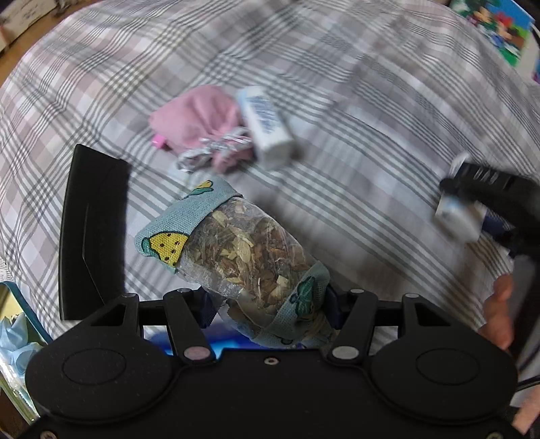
the depth at the herb sachet seen at (236, 250)?
Answer:
Depth: 111 millimetres.
For this image, determine the depth of the black flat panel seen at (91, 229).
Answer:
That's 180 millimetres.
What's the camera depth reading for the plaid bedcover seen at (354, 111)?
Answer:
The depth is 278 millimetres.
Which is nearer to us in this shot, the white tissue pack seen at (266, 128) or pixel (369, 133)?
Answer:
The white tissue pack seen at (266, 128), I think.
If I'm looking through this camera, how far away is the pink drawstring pouch seen at (199, 118)?
Answer:
It's roughly 214 millimetres from the lens.
Is pixel (395, 143) nearer than 400 millimetres to the camera or not?
Answer:
yes
Is pixel (485, 178) more remote from the camera than pixel (201, 153)?
Answer:
no
Distance of pixel (158, 210) from camera < 420 millimetres?
Answer:
yes
